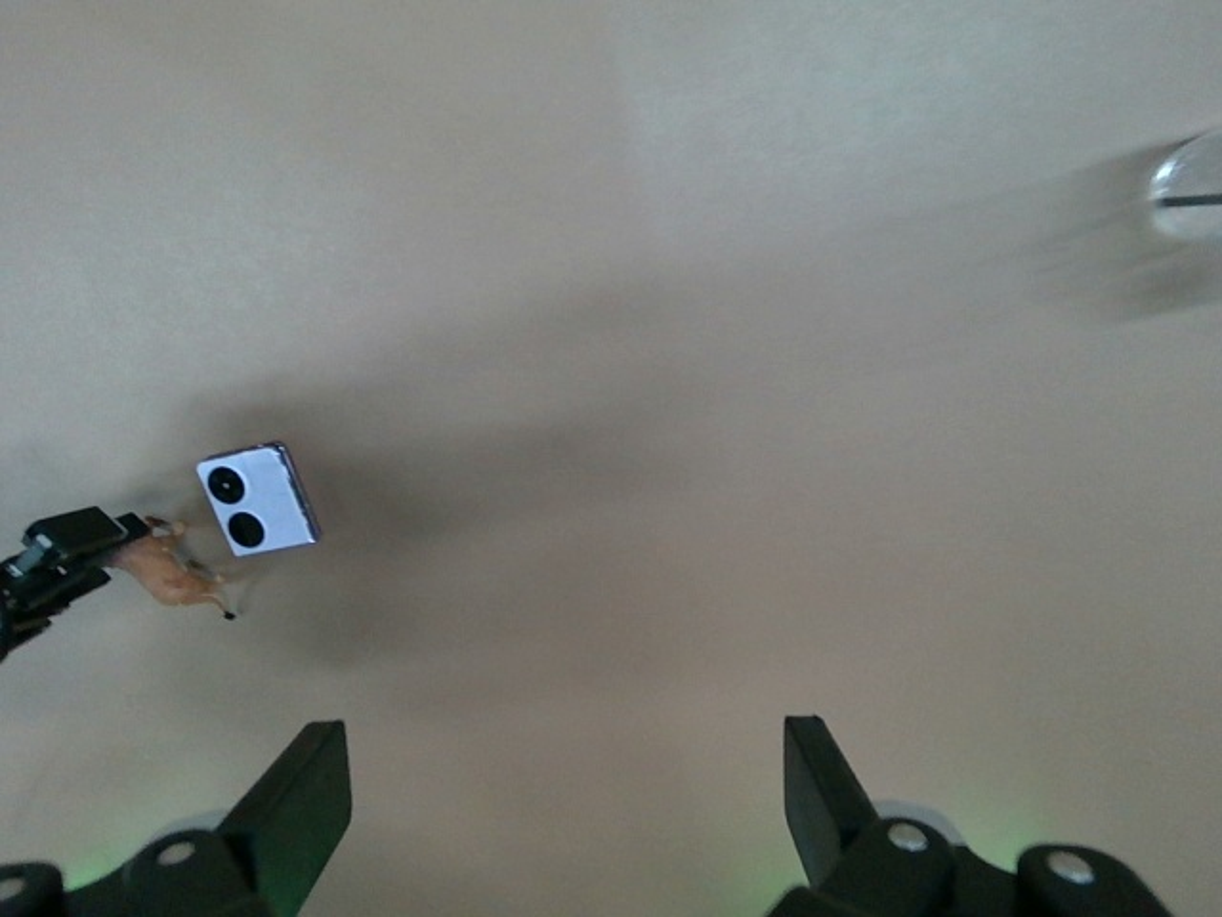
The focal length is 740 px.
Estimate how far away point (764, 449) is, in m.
0.530
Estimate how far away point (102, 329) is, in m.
0.565
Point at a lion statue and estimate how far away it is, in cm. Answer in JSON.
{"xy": [172, 572], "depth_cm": 59.5}
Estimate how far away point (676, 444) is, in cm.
53.7
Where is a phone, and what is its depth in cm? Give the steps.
Location: (256, 503)
Endpoints: (238, 452), (276, 548)
Size in pixels = sqrt((276 - 238)**2 + (548 - 452)**2) = 103 px
Physical size ~ 8.2 cm
Depth = focal length * physical size / size in pixels = 740 * 8.2 / 103 = 58.9 cm
